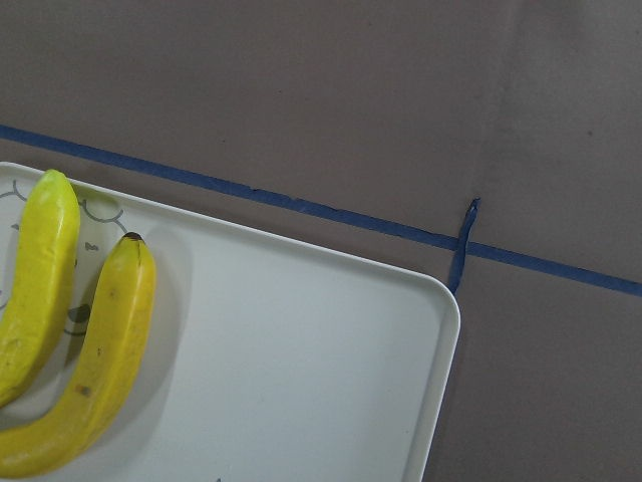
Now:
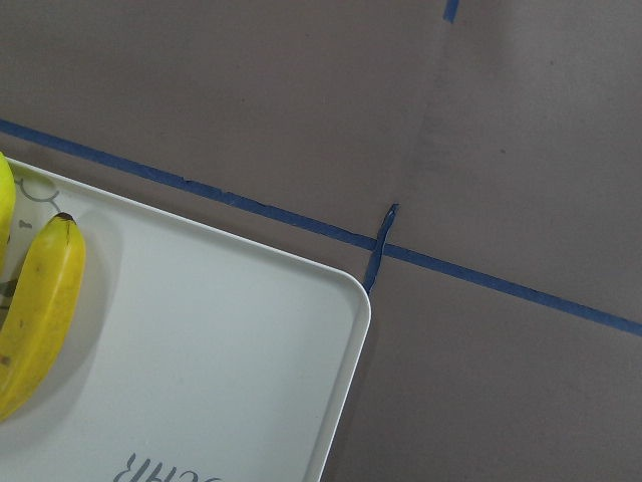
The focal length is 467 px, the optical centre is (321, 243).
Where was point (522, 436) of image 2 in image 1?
[630, 441]
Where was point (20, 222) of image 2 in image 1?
[86, 245]
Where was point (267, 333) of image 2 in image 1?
[349, 346]
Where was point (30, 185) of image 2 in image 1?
[94, 205]
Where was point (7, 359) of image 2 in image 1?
[87, 390]
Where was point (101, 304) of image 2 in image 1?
[175, 325]
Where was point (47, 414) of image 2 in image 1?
[128, 441]
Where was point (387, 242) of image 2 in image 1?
[470, 240]
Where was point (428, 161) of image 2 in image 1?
[509, 149]
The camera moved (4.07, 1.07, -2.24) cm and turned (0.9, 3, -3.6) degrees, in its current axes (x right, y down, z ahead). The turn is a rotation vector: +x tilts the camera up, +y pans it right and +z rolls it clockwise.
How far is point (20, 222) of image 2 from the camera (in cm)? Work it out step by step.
In image 1: (86, 245)
Lens distortion: small
Without the rotation = (86, 245) rotated by (-0.9, -3, 3.6) degrees = (55, 237)
Parallax in x = 55 - 20 = 35 px
Pixels from centre = 55 - 321 = -266 px
Depth = (focal length * move right - pixels from centre * move ahead) / parallax = (467 * 4.07 - (-266) * (-2.24)) / 35 = (1900.69 - 595.84) / 35 = 1304.85 / 35 = 37.3 cm
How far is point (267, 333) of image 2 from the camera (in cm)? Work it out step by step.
In image 1: (349, 346)
Lens distortion: small
Without the rotation = (349, 346) rotated by (-0.9, -3, 3.6) degrees = (318, 354)
Parallax in x = 318 - 267 = 51 px
Pixels from centre = 318 - 321 = -3 px
Depth = (focal length * move right - pixels from centre * move ahead) / parallax = (467 * 4.07 - (-3) * (-2.24)) / 51 = (1900.69 - 6.72) / 51 = 1893.97 / 51 = 37.1 cm
